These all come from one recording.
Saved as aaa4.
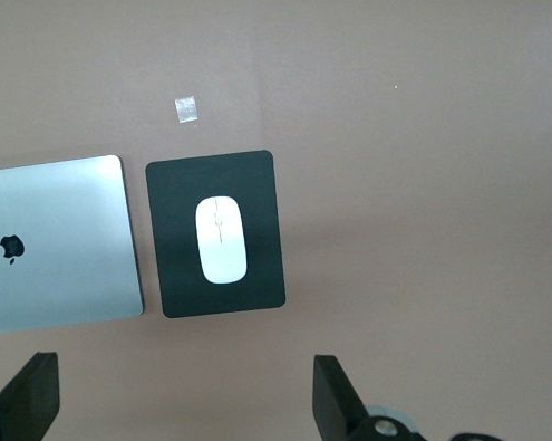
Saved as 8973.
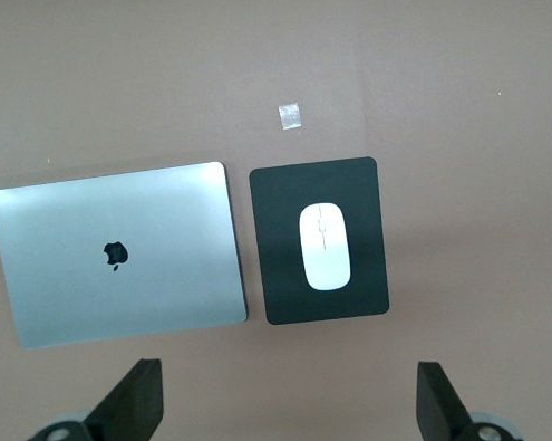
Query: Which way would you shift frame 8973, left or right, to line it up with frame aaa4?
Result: left
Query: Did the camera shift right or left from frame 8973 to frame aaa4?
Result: right
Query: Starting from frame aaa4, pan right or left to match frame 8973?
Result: left
